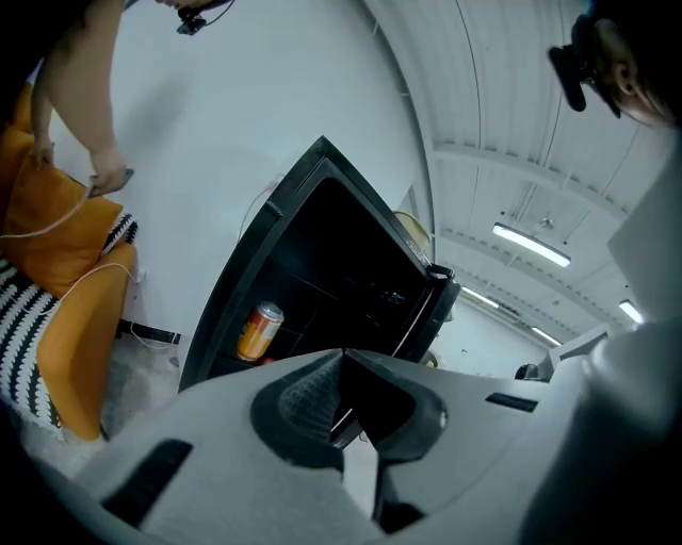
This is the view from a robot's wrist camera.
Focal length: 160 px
Input: The spot at pixel [411, 256] and the spot at pixel [438, 221]: which is further from the camera?
Output: The spot at pixel [438, 221].
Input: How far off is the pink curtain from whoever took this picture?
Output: Not found.
Input: What is the distance between the spot at pixel [350, 145] and the spot at pixel [435, 298], measured point to point?
Output: Approx. 114.6 cm.
Input: What is the distance between the camera and the can?
Output: Approx. 26.9 cm.
